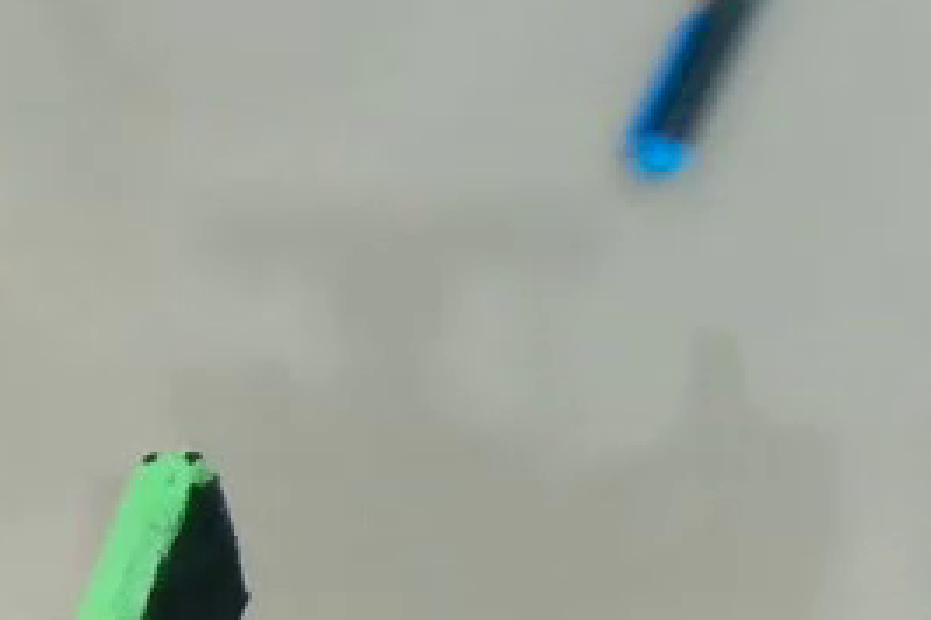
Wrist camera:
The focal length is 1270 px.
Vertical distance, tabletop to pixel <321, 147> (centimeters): 0.0
